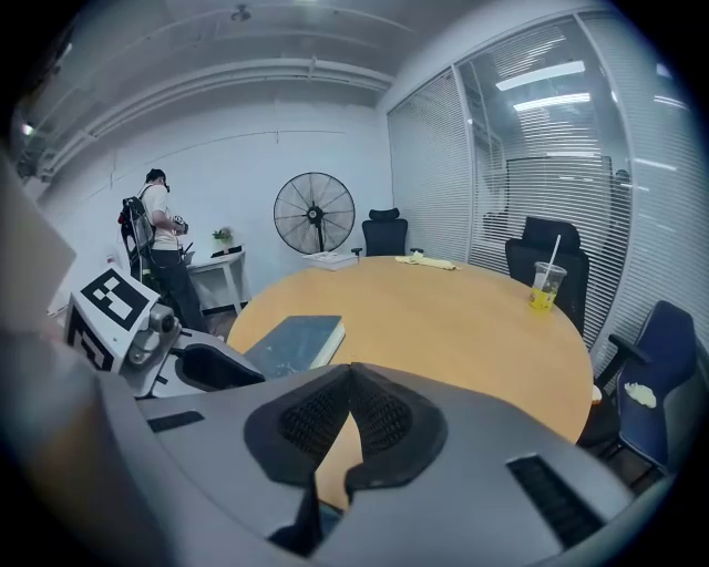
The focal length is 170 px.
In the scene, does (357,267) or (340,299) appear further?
(357,267)

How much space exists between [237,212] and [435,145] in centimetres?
217.9

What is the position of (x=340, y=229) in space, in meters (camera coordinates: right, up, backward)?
(-0.124, 0.498, -1.606)

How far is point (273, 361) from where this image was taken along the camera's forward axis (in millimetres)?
230

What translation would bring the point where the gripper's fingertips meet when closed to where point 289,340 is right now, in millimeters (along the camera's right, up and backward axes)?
(-106, -55, -172)

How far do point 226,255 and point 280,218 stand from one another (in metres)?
0.80

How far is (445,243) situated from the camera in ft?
4.59

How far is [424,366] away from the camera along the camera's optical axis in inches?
9.15

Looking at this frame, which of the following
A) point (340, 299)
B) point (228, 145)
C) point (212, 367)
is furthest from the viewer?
point (228, 145)

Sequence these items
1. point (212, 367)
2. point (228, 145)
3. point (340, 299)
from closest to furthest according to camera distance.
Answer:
point (212, 367), point (340, 299), point (228, 145)

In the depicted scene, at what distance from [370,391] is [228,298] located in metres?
2.44

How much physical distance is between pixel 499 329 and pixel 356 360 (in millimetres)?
309

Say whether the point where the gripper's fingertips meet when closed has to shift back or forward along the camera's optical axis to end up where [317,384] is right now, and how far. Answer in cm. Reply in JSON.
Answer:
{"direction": "back", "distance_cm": 2.9}

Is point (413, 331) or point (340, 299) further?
point (340, 299)

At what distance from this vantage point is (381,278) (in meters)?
0.61

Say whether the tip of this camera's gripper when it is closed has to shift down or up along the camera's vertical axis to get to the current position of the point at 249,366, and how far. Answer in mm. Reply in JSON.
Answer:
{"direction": "down", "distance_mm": 47}

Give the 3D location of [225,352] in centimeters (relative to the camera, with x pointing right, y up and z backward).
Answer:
(-14.6, -8.3, -15.4)

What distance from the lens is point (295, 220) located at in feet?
4.97

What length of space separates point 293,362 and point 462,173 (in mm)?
1602

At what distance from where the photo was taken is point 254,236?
5.841 feet

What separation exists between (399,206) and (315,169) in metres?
1.12

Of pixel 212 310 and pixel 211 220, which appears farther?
pixel 212 310

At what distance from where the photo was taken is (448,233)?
1.35 m

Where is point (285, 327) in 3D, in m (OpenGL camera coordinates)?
(-0.138, -0.096, -0.318)

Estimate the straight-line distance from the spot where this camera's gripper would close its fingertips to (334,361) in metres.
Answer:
0.17

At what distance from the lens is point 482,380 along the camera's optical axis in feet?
0.61

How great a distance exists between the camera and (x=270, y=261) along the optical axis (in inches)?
76.46
